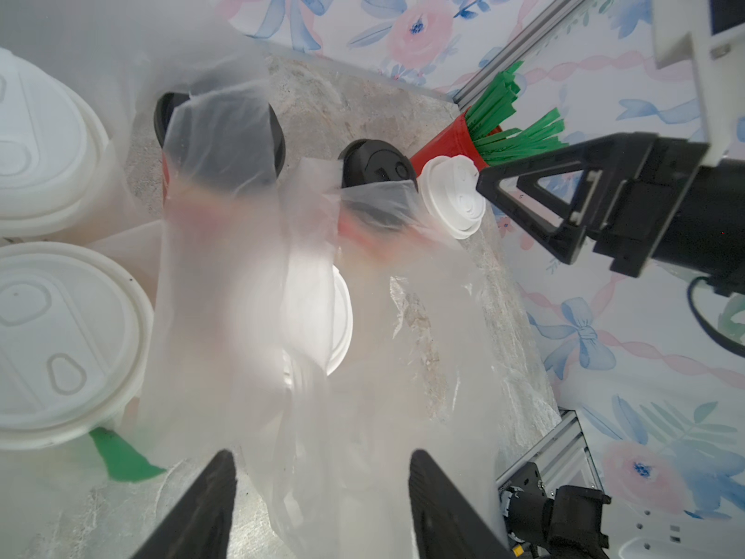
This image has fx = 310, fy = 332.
Q1. What distance lies between the white-lidded cup seen at (25,336) and the tips of the gripper?
A1. About 14 cm.

